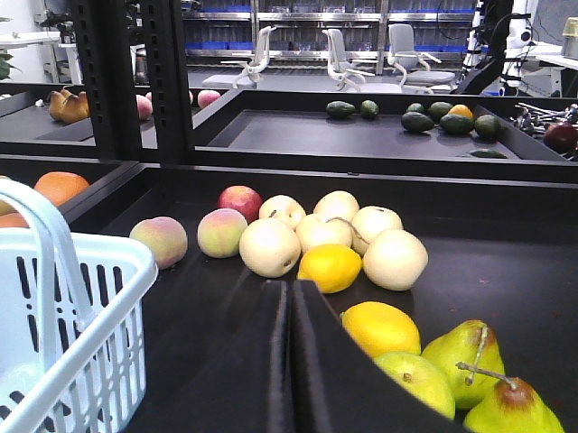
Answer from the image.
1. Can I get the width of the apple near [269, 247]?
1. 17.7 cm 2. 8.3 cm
2.
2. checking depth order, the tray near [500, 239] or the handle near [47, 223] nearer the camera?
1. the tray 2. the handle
2.
